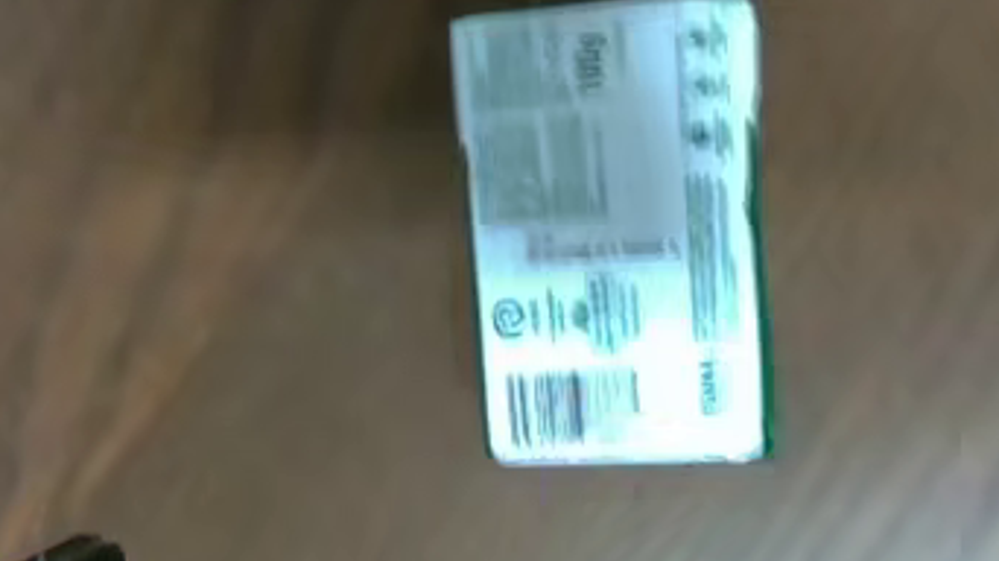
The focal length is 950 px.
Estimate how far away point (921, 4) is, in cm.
19.5
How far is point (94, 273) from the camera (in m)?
0.22
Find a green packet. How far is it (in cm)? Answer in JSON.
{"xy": [609, 89], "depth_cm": 17.3}
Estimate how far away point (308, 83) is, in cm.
21.1
